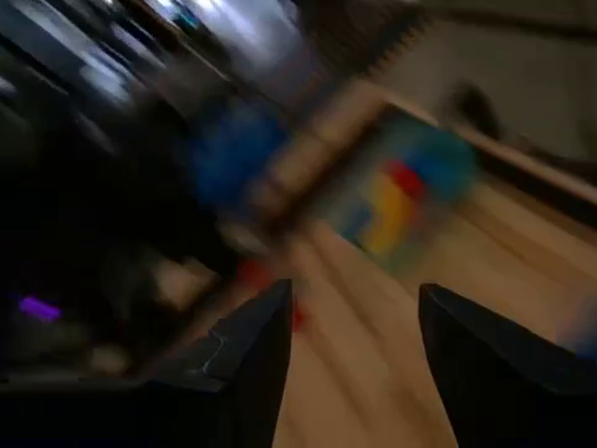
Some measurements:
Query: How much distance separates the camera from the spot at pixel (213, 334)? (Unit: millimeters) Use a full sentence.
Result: The z-distance from the camera to the spot at pixel (213, 334) is 75 mm.
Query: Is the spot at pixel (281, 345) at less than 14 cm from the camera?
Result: yes
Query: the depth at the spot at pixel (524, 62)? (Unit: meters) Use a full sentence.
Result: In this image, the depth of the spot at pixel (524, 62) is roughly 1.64 m.
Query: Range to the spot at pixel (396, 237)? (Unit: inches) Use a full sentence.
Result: The z-distance from the camera to the spot at pixel (396, 237) is 20 in.
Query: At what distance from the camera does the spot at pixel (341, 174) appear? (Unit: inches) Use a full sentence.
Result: Seen from the camera, the spot at pixel (341, 174) lies at a depth of 26 in.
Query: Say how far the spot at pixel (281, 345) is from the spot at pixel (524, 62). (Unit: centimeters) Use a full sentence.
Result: The straight-line distance between the spot at pixel (281, 345) and the spot at pixel (524, 62) is 195 cm.
